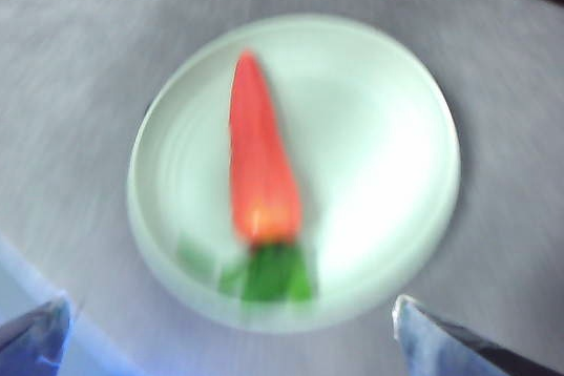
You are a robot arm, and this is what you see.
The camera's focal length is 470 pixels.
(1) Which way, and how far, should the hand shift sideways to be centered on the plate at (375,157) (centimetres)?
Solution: Right: 8.7 cm.
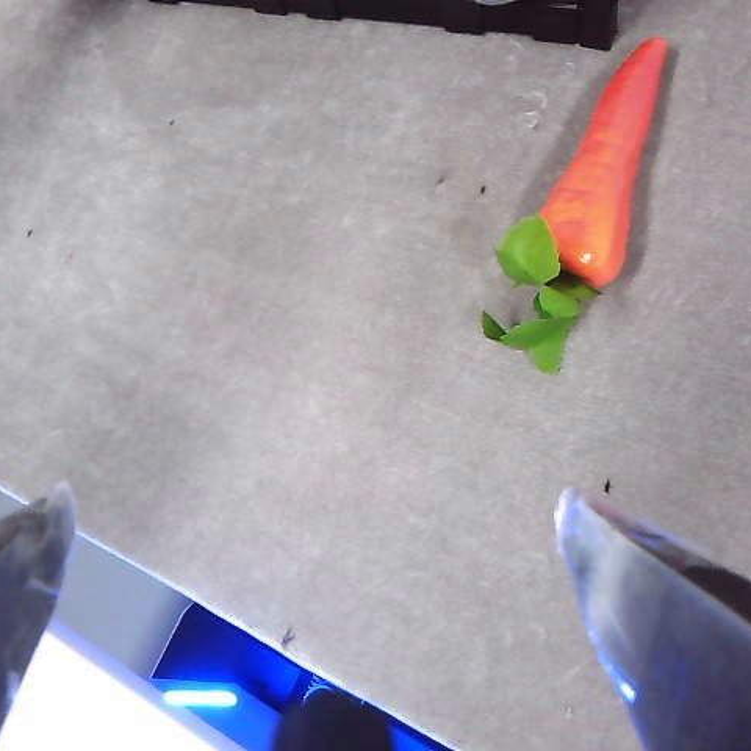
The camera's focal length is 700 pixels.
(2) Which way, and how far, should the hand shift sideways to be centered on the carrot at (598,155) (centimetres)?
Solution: Right: 12.9 cm.
